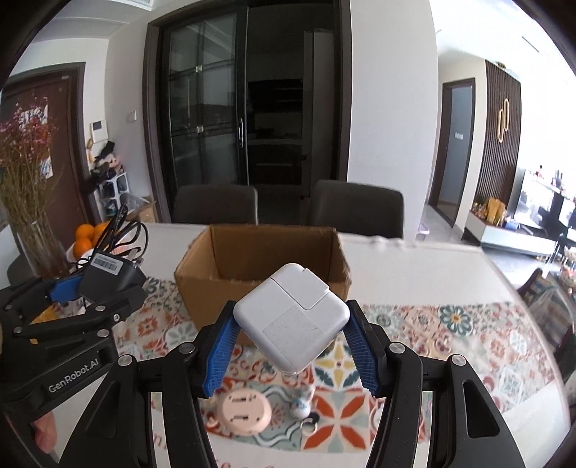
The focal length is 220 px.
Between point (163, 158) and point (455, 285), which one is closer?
point (455, 285)

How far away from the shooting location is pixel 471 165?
74.80 inches

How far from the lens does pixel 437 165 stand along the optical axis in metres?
2.837

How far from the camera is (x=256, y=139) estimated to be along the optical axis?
1778mm

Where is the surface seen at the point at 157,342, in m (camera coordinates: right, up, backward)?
(-0.249, -0.177, -0.333)

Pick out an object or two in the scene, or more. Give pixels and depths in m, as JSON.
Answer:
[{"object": "open cardboard box", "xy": [259, 266], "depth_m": 0.430}, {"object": "white square charger", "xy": [292, 320], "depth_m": 0.096}]

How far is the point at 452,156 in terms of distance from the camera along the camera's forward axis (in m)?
2.709

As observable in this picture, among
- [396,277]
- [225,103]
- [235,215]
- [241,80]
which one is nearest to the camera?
[396,277]

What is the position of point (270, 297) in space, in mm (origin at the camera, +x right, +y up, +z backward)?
(-10, -23, -102)

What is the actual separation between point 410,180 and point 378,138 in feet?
1.225

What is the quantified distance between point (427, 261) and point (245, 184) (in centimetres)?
138.1

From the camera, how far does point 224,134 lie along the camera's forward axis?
4.681 ft

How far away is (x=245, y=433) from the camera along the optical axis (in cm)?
20.2

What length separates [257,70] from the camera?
1310mm

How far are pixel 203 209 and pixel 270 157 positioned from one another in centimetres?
128.0

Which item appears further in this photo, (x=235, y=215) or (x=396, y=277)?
(x=235, y=215)

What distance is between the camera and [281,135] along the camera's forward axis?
1742 mm

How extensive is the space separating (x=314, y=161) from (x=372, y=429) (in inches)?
64.40
